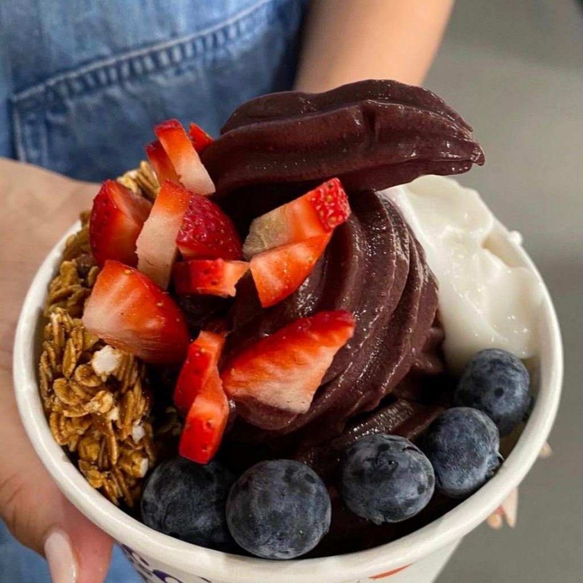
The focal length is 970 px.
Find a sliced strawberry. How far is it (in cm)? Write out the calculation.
Location: (288, 362)
Edge pixels: (232, 397), (354, 320)
Size in pixels = √((354 - 232)² + (397 - 320)²) = 144 px
True size ≈ 2.5 cm
Depth = focal length · true size / size in pixels = 970 · 2.5 / 144 = 16.8 cm
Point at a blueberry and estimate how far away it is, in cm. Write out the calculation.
Location: (278, 509)
Edge pixels: (226, 520), (329, 498)
Size in pixels = √((329 - 226)² + (520 - 498)²) = 105 px
True size ≈ 1.8 cm
Depth = focal length · true size / size in pixels = 970 · 1.8 / 105 = 16.6 cm
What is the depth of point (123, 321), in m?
0.172
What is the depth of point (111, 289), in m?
0.172
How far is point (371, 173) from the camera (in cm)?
17.9
